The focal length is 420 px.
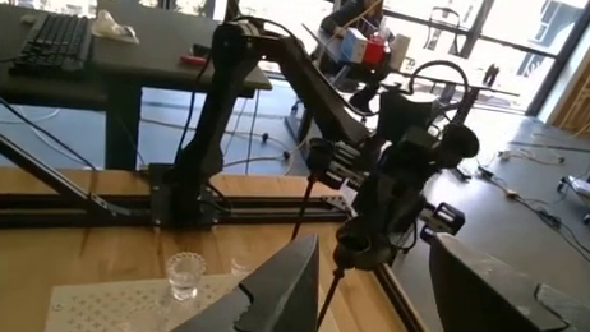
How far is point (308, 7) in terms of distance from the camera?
3.828 m

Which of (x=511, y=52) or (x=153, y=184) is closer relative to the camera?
(x=153, y=184)

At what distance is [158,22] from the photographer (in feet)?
4.763

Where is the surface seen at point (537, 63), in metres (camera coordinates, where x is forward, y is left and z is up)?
(4.871, -3.021, 1.290)

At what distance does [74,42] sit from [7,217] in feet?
2.193

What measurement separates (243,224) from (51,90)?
595 millimetres

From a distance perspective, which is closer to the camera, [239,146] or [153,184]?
[153,184]

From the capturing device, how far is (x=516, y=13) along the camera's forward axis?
447.7 centimetres

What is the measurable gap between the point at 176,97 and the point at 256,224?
2635 millimetres

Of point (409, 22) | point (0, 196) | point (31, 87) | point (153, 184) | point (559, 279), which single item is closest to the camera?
point (0, 196)

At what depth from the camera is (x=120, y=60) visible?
3.646 ft

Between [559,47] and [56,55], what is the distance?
547.1 centimetres

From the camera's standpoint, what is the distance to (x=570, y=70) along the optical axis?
4.801 meters

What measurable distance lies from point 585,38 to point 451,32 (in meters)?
1.786

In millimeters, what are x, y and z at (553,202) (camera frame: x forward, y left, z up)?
(3402, -2283, -320)

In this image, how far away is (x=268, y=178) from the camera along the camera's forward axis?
3.525 ft

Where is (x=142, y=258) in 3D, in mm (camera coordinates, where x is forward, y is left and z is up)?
(758, 266, -164)

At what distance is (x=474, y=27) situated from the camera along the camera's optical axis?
14.459ft

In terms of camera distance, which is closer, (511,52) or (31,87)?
(31,87)

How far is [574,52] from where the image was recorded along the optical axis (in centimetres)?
476.6

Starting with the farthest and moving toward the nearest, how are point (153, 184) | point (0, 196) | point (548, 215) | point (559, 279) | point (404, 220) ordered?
point (548, 215) > point (559, 279) > point (153, 184) > point (0, 196) > point (404, 220)

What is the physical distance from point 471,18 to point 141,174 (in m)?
4.377

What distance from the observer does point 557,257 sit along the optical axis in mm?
2676
